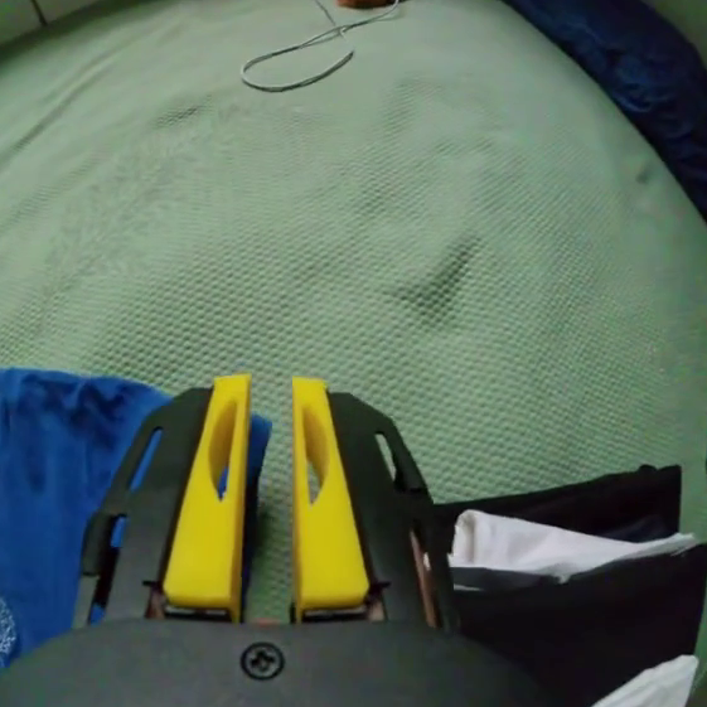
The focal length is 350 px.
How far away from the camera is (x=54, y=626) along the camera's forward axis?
18.4 cm

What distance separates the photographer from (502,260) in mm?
345

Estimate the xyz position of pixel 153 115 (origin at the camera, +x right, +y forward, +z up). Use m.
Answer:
(-0.265, 0.393, 0.356)

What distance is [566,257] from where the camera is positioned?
0.362 m

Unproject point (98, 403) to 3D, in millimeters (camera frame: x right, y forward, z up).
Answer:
(-211, 241, -39)

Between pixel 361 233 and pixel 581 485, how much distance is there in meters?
0.298

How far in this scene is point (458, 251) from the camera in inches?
13.42

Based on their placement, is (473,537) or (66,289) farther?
(66,289)

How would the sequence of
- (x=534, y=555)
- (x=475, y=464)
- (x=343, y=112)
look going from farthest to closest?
(x=343, y=112)
(x=475, y=464)
(x=534, y=555)

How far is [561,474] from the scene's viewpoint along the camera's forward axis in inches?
10.93

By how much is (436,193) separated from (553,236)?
14.4cm

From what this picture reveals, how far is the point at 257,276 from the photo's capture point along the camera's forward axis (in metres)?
0.310

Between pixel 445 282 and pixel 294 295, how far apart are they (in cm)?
14.0

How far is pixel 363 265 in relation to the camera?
325mm

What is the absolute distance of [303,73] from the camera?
43.5cm

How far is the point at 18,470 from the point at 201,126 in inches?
18.05

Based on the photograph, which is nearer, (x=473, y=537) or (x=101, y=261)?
(x=473, y=537)

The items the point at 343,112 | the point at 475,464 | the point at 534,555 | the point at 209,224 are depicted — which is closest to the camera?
the point at 534,555

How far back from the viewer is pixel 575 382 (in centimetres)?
31.0

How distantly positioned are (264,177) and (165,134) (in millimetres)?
178

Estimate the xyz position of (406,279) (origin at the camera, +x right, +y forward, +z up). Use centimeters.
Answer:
(4.9, 32.3, 6.8)

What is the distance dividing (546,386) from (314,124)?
1.279 ft
